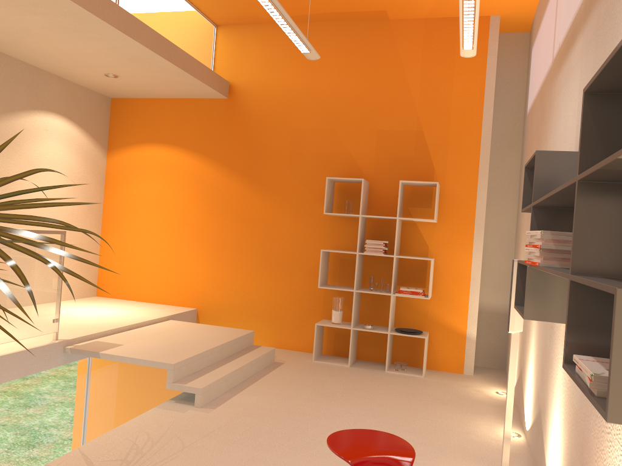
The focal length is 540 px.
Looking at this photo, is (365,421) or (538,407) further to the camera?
(365,421)

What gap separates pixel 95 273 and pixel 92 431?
101 inches

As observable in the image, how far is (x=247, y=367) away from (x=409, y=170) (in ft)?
9.02

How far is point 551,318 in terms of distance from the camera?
247 cm

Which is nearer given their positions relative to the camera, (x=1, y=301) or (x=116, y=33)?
(x=1, y=301)

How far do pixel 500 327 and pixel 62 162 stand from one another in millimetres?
5401

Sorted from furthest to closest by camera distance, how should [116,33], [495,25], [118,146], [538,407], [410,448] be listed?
[118,146], [495,25], [116,33], [538,407], [410,448]

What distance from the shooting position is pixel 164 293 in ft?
22.2

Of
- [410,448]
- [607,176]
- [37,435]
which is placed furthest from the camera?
[37,435]

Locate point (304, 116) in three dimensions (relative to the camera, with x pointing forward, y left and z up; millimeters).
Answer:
(6306, 82, 1369)

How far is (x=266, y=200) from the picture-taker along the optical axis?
641 centimetres

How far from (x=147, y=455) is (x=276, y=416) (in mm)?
1097

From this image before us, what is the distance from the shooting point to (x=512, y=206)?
6.13m

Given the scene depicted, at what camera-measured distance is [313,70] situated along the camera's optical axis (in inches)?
248

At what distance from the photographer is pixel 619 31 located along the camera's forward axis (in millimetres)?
2188

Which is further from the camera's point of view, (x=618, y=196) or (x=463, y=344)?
(x=463, y=344)

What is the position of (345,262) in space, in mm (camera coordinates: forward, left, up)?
(6134, -398, -335)

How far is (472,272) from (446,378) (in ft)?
3.75

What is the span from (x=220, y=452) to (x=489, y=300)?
3.92 m

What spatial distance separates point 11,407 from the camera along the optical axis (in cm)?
400

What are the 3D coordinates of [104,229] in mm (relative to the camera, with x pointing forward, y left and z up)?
(7015, 2686, 44)

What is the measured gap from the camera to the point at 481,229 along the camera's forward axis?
5.74 metres

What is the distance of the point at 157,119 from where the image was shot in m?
6.84
